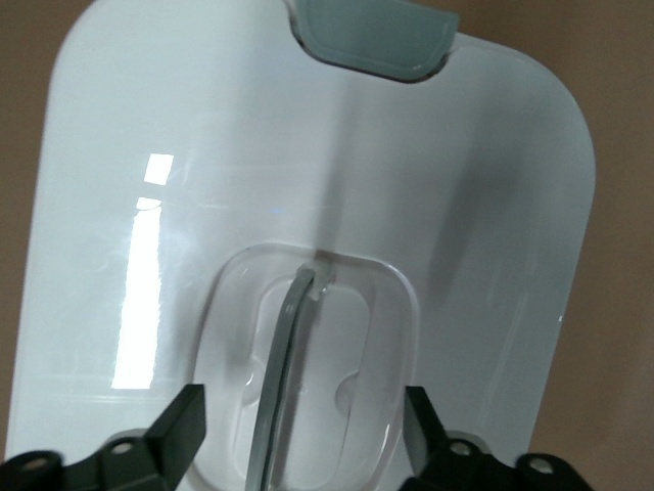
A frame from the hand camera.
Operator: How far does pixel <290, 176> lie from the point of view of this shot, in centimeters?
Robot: 18.0 cm
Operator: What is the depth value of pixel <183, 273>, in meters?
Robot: 0.181 m
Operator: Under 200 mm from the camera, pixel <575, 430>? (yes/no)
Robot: no
